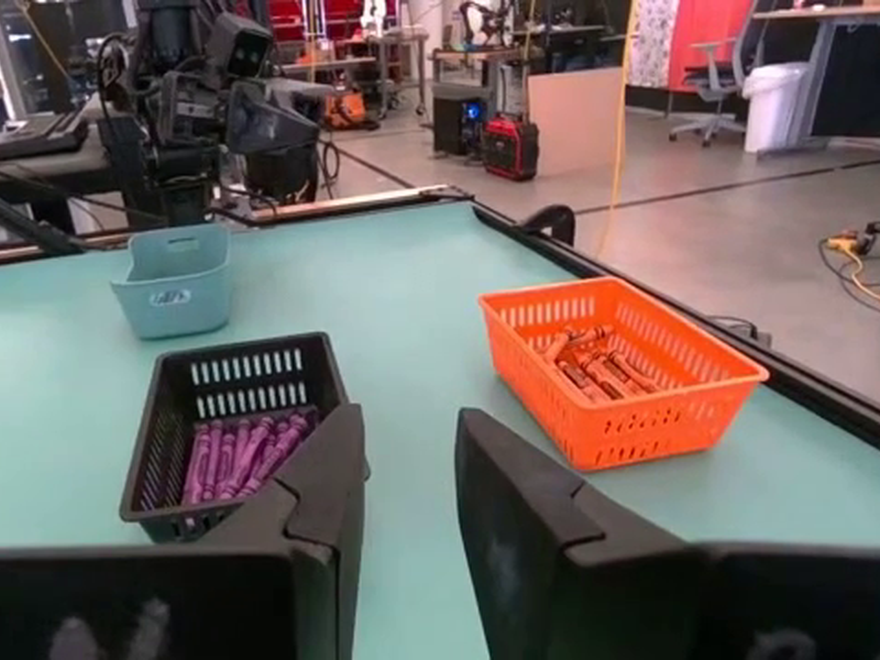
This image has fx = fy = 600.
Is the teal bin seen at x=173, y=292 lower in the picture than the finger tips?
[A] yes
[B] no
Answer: B
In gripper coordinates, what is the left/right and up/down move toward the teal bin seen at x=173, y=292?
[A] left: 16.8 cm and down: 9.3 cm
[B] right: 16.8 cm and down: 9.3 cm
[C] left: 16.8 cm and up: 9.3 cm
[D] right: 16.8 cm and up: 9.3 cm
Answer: A
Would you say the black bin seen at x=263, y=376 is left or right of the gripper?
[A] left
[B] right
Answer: A
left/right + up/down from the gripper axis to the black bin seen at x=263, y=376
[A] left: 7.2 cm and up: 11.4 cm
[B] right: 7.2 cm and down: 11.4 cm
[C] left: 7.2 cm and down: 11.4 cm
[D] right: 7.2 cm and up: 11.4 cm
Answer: C
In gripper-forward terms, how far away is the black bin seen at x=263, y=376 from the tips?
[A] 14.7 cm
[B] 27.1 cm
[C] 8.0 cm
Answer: B
